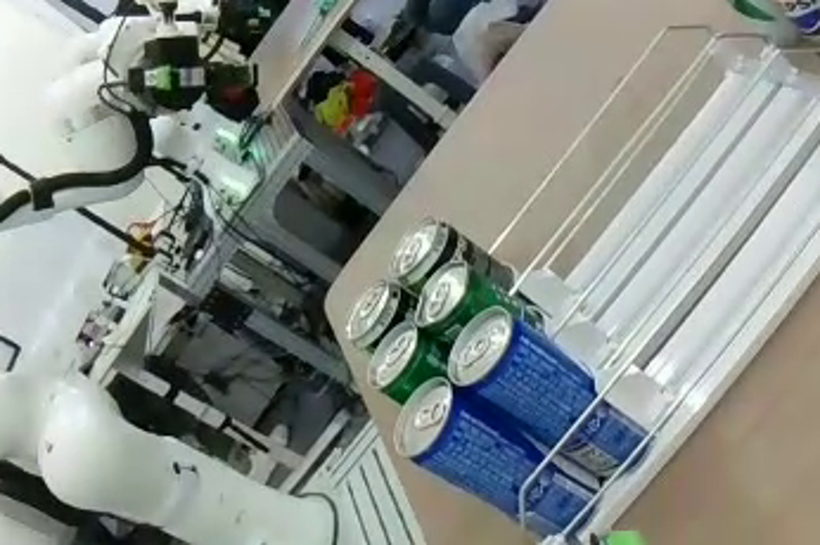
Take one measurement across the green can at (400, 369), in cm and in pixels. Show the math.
True size ≈ 4.8 cm
Opposite edges: (381, 389), (433, 337)
Size in pixels = √((433 - 381)² + (389 - 337)²) = 74 px
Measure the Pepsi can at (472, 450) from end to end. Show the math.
True size ≈ 12.9 cm
Opposite edges: (403, 404), (575, 518)
Size in pixels = √((575 - 403)² + (518 - 404)²) = 206 px
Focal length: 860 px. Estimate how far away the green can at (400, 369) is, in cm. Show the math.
Distance from the camera = focal length · true size / size in pixels = 860 · 4.8 / 74 = 55.8 cm
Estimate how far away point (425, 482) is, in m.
0.731
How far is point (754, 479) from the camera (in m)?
0.453
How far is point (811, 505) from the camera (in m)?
0.412
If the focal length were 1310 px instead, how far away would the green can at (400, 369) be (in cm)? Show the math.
Distance from the camera = focal length · true size / size in pixels = 1310 · 4.8 / 74 = 85.0 cm
